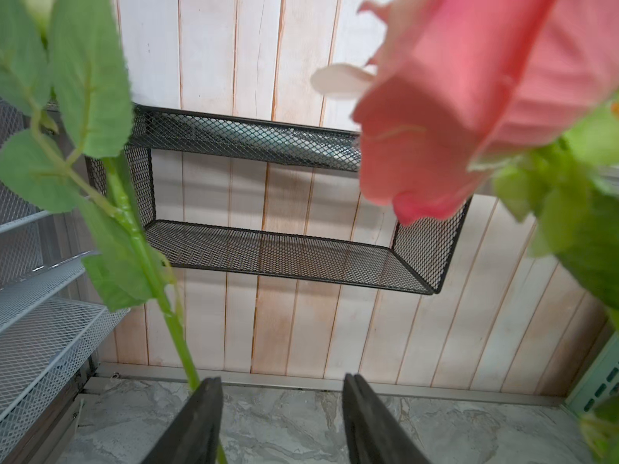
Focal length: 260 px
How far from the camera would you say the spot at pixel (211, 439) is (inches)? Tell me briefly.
Depth: 3.1 inches.
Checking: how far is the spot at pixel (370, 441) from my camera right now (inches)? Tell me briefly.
2.7 inches or so.
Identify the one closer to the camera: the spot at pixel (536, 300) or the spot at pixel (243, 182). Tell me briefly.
The spot at pixel (243, 182), I think.
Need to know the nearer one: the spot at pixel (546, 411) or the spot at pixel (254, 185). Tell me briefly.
It looks like the spot at pixel (254, 185) is nearer.
